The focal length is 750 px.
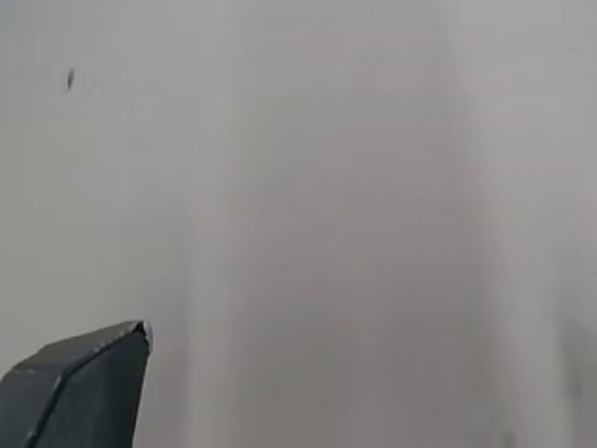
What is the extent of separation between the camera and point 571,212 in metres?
0.149

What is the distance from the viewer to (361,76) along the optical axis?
168 millimetres

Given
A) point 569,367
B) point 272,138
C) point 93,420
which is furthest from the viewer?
point 272,138

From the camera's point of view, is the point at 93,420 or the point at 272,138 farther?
the point at 272,138

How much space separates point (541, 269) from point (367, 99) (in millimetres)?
52

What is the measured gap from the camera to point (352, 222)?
0.149 metres

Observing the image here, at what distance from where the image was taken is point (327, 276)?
0.142 metres

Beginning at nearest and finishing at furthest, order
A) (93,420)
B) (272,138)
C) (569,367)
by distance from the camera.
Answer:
(93,420)
(569,367)
(272,138)

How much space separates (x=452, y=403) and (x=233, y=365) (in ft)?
0.129

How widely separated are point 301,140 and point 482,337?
5.6cm

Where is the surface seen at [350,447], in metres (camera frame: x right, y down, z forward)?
(0.009, 0.038, 0.125)

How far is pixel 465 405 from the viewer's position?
0.421 feet

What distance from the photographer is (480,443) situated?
0.408 ft

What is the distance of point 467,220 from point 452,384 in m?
0.035

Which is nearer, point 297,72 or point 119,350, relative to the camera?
point 119,350

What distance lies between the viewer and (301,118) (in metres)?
0.162

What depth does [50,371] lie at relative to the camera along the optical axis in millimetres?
75

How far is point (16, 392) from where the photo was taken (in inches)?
2.85

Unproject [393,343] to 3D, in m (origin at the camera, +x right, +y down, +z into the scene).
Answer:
(0.017, 0.022, 0.135)

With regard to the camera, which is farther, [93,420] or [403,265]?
[403,265]

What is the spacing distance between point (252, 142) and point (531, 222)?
0.059 meters

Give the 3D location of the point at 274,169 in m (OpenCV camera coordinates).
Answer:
(-0.005, -0.011, 0.155)
